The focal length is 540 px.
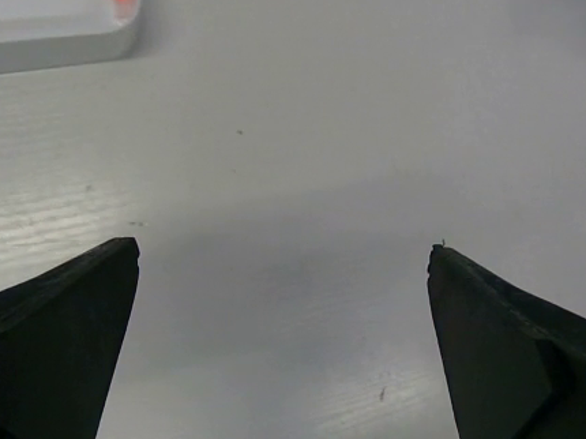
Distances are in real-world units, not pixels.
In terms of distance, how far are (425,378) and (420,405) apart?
17mm

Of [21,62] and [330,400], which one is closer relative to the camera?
[21,62]

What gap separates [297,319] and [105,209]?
0.405ft

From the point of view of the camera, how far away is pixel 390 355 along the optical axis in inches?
12.98

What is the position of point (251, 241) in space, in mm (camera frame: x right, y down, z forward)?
(-24, 13, 307)

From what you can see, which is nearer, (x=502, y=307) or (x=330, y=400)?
(x=502, y=307)

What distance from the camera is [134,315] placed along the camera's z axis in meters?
0.287

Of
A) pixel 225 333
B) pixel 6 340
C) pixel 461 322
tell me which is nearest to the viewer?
pixel 6 340

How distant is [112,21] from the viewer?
285mm

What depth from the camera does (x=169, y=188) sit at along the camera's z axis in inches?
11.61

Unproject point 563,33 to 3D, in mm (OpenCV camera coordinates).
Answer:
(198, -136, 380)

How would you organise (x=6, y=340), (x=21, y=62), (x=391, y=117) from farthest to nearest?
1. (x=391, y=117)
2. (x=21, y=62)
3. (x=6, y=340)

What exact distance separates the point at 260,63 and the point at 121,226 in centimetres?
12.3

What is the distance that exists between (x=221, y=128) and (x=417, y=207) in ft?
0.434

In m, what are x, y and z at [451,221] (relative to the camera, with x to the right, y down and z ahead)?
(0.103, 0.001, 0.346)

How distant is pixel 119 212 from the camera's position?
0.287 meters

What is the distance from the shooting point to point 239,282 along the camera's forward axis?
304mm

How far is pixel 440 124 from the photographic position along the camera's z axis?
13.63 inches

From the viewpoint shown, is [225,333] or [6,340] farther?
[225,333]

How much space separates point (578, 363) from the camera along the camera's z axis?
6.9 centimetres

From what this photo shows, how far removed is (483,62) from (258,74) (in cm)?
15.9

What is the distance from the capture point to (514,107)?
36.4 centimetres

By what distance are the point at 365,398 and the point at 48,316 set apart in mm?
257
